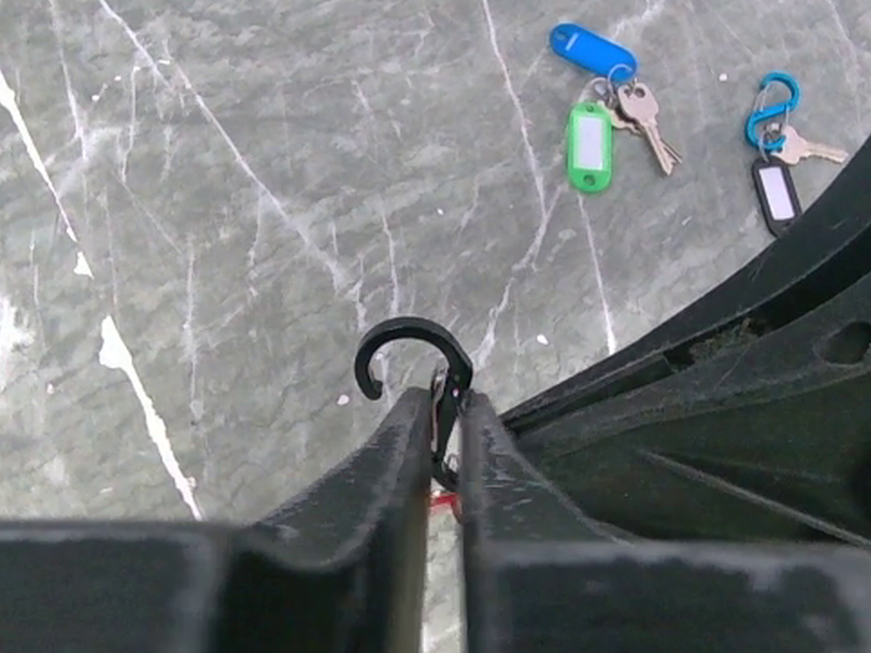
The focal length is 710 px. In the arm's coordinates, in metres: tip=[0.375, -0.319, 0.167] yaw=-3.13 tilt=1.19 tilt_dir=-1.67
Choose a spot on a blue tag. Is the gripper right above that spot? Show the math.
Blue tag: pixel (576, 44)
Where the gripper would land: (386, 478)
Offset right in the picture: about 0.085 m
Offset up in the picture: about 0.222 m
Picture right, in the arm's axes = (cos(yaw), sin(yaw)) = (cos(-3.13), sin(-3.13)) = (-1.000, -0.012)
Picture up, in the arm's axes = (-sin(yaw), cos(yaw)) = (0.012, -1.000)
Move = offset right * picture right + offset up * picture up = 0.085 * (-1.000, -0.012) + 0.222 * (0.012, -1.000) = (-0.082, -0.223) m
Goal = tip + move = (0.375, -0.319) + (-0.082, -0.223) = (0.293, -0.542) m
Length of the move = sqrt((-0.082)^2 + (-0.223)^2) = 0.238 m
Lined up (within 0.02 m)? 0.238 >= 0.02, so no
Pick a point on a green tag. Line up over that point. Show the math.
Green tag: pixel (592, 147)
Where the gripper would land: (386, 478)
Offset right in the picture: about 0.093 m
Offset up in the picture: about 0.164 m
Picture right, in the arm's axes = (cos(yaw), sin(yaw)) = (cos(-3.13), sin(-3.13)) = (-1.000, -0.012)
Picture up, in the arm's axes = (-sin(yaw), cos(yaw)) = (0.012, -1.000)
Move = offset right * picture right + offset up * picture up = 0.093 * (-1.000, -0.012) + 0.164 * (0.012, -1.000) = (-0.091, -0.165) m
Goal = tip + move = (0.375, -0.319) + (-0.091, -0.165) = (0.284, -0.484) m
Length of the move = sqrt((-0.091)^2 + (-0.165)^2) = 0.188 m
Lined up already (within 0.02 m)? 0.188 >= 0.02, so no
